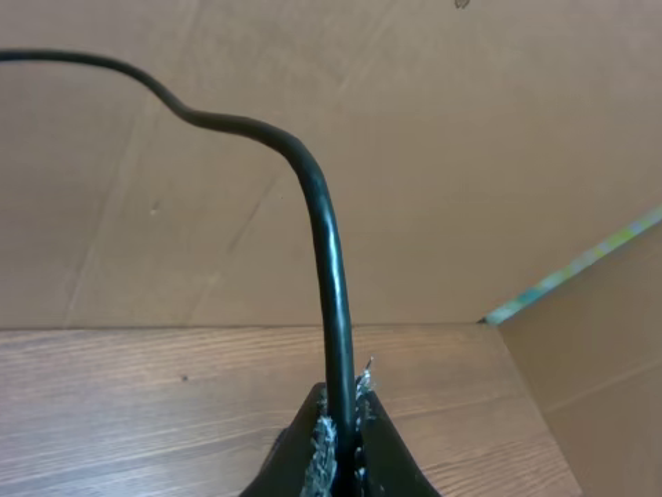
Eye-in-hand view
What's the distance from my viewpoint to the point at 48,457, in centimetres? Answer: The camera is 46.7 centimetres from the point at 48,457.
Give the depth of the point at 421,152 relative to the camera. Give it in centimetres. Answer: The point at 421,152 sits about 48.7 centimetres away.
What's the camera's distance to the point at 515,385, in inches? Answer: It's roughly 37.8 inches from the lens.
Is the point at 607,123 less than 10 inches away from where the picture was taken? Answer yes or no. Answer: No.
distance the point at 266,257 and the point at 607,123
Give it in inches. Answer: Around 17.8 inches.
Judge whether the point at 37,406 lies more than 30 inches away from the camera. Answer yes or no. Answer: No.
